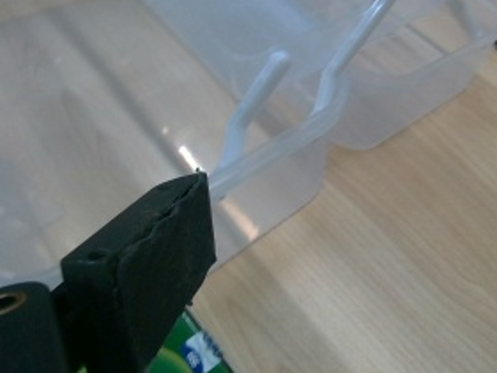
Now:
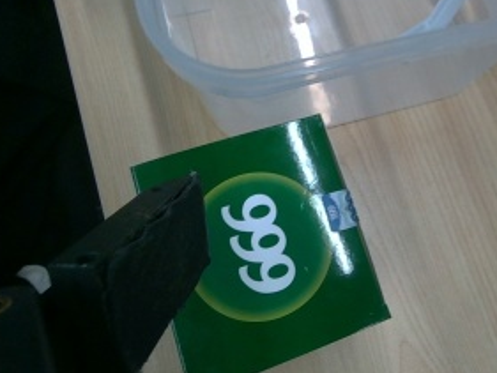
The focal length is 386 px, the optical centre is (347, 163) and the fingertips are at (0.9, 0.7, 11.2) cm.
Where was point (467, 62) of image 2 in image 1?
[297, 170]
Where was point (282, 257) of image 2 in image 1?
out of view
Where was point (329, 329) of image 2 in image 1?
out of view
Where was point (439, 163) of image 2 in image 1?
[321, 263]
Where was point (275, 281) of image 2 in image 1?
out of view
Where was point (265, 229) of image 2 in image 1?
out of view
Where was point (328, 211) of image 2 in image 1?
[188, 358]
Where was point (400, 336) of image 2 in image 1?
out of view
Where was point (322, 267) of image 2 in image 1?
out of view
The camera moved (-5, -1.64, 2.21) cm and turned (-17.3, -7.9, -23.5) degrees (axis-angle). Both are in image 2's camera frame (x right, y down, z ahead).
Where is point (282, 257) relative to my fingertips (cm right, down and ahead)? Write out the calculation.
Match in image 1: out of view, so can't triangulate
Estimated depth ~ 14.3 cm
Right of the camera = (x - centre x) * depth / focal length = (282 - 347) * 14.3 / 386 = -2.4 cm
Down from the camera = (y - centre y) * depth / focal length = (257 - 163) * 14.3 / 386 = 3.5 cm
From the fingertips = (right, down, depth) - fingertips = (-2.4, 3.5, 14.3) - (0.9, 0.7, 11.2) = (-3.3, 2.8, 3.1) cm
Would the fingertips close on that exact spot? no
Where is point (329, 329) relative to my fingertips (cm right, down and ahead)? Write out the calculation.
Match in image 1: out of view, so can't triangulate
Estimated depth ~ 13.9 cm
Right of the camera = (x - centre x) * depth / focal length = (329 - 347) * 13.9 / 386 = -0.6 cm
Down from the camera = (y - centre y) * depth / focal length = (329 - 163) * 13.9 / 386 = 6.0 cm
From the fingertips = (right, down, depth) - fingertips = (-0.6, 6.0, 13.9) - (0.9, 0.7, 11.2) = (-1.5, 5.3, 2.7) cm
Would the fingertips close on that exact spot? no
